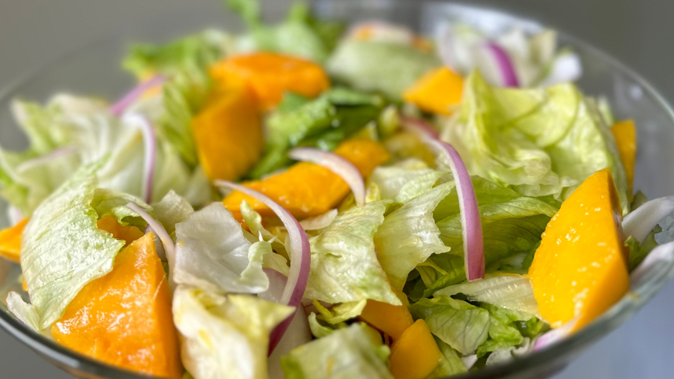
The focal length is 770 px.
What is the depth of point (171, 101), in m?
0.301
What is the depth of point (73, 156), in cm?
30.0
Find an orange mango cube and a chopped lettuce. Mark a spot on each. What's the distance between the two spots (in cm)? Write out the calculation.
Orange mango cube: pixel (311, 183), depth: about 25.9 cm
Chopped lettuce: pixel (535, 138), depth: about 26.9 cm
Offset in the image plane: about 8.0 cm
Depth offset = 26.9 - 25.9 = 1.0 cm
Straight-line distance = sqrt(offset in the image plane^2 + depth offset^2) = sqrt(8.0^2 + 1.0^2) = 8.1 cm
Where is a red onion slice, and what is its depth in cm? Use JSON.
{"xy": [294, 254], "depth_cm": 22.2}
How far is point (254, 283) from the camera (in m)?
0.208
